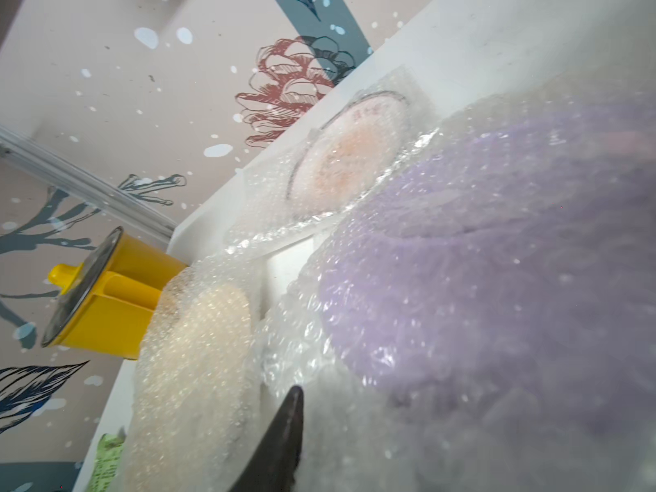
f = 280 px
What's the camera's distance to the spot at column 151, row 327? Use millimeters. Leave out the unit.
356
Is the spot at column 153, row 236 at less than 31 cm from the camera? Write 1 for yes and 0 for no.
0
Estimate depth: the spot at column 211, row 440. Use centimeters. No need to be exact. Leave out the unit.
23
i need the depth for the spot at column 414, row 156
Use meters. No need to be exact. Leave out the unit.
0.24
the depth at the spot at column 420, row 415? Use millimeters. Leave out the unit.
124
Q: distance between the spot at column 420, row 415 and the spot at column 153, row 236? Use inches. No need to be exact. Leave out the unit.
31
